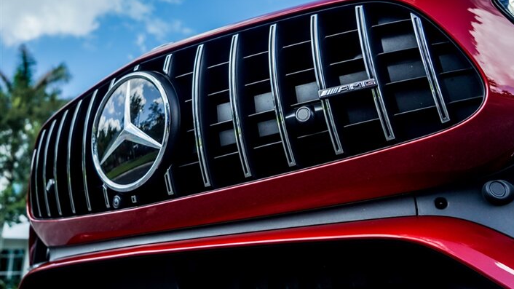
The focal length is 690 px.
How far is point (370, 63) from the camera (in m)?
0.880
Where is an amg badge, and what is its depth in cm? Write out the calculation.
Location: (347, 88)
Edge pixels: (319, 94), (376, 81)
Size in pixels = √((376 - 319)² + (94 - 81)²) = 58 px
Actual size ≈ 7.4 cm
Depth = focal length × actual size / size in pixels = 690 × 7.4 / 58 = 88.0 cm
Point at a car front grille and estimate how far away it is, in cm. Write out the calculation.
Location: (274, 105)
Edge pixels: (34, 171), (464, 54)
Size in pixels = √((464 - 34)² + (171 - 54)²) = 446 px
Actual size ≈ 60.1 cm
Depth = focal length × actual size / size in pixels = 690 × 60.1 / 446 = 93.0 cm
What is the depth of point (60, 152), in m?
1.214
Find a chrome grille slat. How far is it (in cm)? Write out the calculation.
Location: (236, 105)
Edge pixels: (233, 36), (246, 177)
Size in pixels = √((246 - 233)² + (177 - 36)²) = 142 px
Actual size ≈ 19.6 cm
Depth = focal length × actual size / size in pixels = 690 × 19.6 / 142 = 95.2 cm
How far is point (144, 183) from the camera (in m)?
0.992
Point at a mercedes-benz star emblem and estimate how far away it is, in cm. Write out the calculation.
Location: (131, 132)
Edge pixels: (116, 190), (144, 72)
Size in pixels = √((144 - 116)² + (190 - 72)²) = 121 px
Actual size ≈ 18.0 cm
Depth = focal length × actual size / size in pixels = 690 × 18.0 / 121 = 102.6 cm
